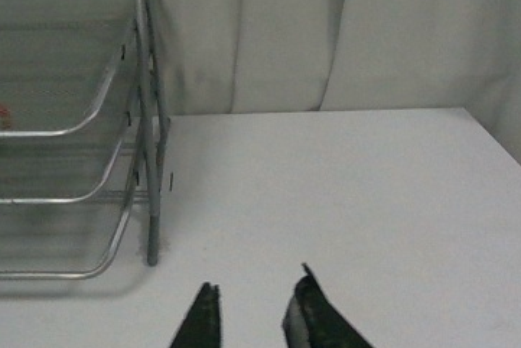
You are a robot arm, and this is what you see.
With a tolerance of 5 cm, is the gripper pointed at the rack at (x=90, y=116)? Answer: Nope.
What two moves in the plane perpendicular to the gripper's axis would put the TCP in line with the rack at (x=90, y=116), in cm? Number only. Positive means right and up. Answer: -7.1, -9.3
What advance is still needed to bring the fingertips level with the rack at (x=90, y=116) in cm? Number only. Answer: 26.9
